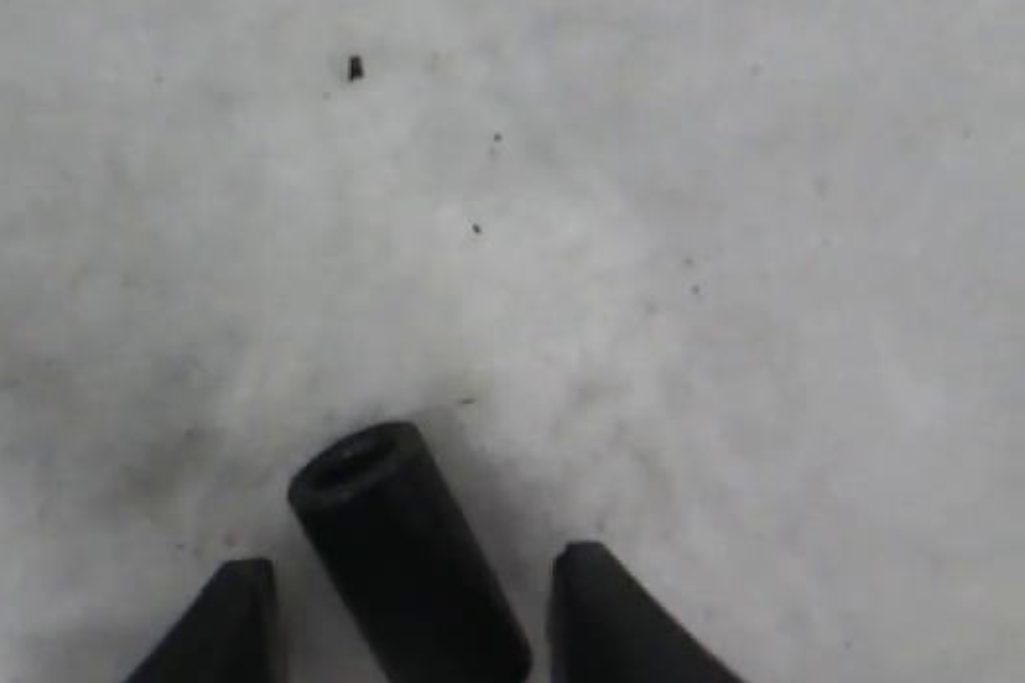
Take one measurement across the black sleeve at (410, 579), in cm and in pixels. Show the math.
Actual size ≈ 1.8 cm
Edge pixels: (350, 611), (479, 543)
Size in pixels = sqrt((479 - 350)^2 + (611 - 543)^2) = 146 px
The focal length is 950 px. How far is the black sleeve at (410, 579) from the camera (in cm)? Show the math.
Depth = focal length * actual size / size in pixels = 950 * 1.8 / 146 = 11.7 cm
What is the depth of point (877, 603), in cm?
14.1
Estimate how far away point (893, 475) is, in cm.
13.6
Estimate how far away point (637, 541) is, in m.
0.13
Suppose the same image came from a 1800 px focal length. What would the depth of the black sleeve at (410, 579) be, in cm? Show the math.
Depth = focal length * actual size / size in pixels = 1800 * 1.8 / 146 = 22.2 cm
